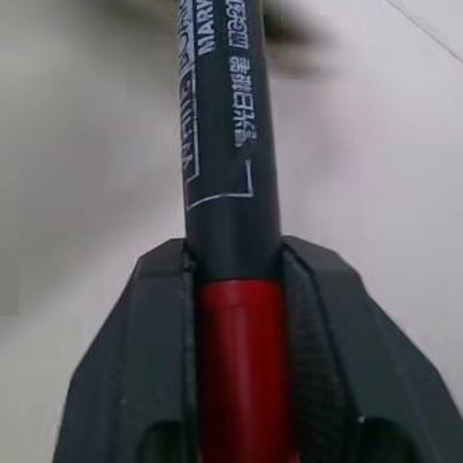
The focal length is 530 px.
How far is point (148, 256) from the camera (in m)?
0.088
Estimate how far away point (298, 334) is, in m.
0.077
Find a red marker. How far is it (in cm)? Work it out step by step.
Location: (228, 144)
Edges: (186, 206), (278, 200)
Span in the image = sqrt((278 - 186)^2 + (206 - 200)^2) = 92 px
True span: about 1.6 cm
Distance from the camera = focal length * true span / span in the image = 530 * 1.6 / 92 = 9.2 cm
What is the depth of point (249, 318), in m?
0.081
